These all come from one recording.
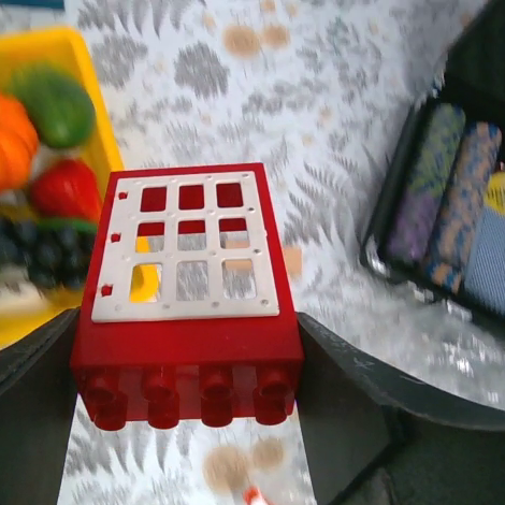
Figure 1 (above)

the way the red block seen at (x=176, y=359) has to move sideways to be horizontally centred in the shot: right.
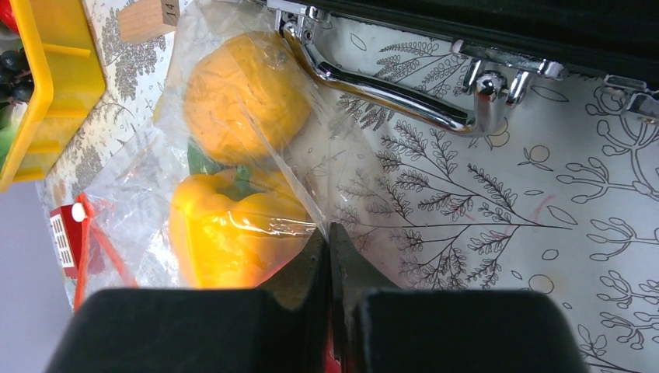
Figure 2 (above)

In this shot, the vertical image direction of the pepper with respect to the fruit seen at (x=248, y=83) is down.
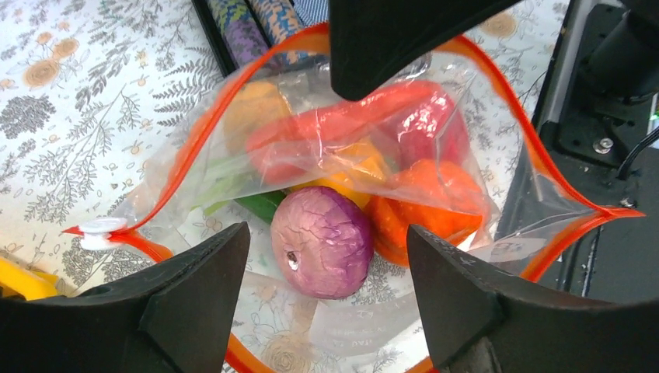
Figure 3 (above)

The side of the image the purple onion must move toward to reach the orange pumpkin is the right.
